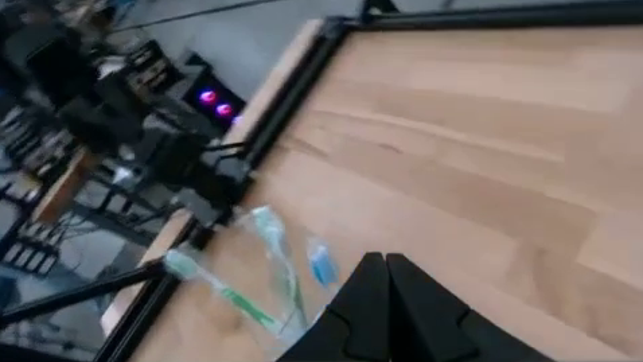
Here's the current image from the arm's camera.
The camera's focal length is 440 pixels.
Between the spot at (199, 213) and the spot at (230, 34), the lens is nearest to the spot at (199, 213).
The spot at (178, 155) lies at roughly 67.3 cm from the camera.
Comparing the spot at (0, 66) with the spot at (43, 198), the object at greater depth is the spot at (43, 198).
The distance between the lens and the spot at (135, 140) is 45.0 cm.
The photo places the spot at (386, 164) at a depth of 54.4 cm.
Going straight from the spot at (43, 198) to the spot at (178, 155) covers 148.9 cm.
